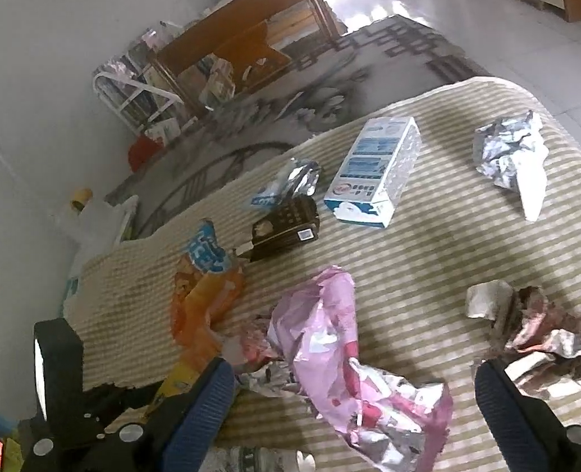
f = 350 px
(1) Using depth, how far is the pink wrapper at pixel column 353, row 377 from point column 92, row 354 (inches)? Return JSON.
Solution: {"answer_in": 17.6}
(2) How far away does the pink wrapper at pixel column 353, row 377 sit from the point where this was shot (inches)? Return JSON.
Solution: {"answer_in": 6.9}
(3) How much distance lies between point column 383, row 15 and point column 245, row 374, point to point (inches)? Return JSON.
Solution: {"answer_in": 130.1}
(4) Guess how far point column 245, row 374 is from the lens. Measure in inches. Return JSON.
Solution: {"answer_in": 8.4}
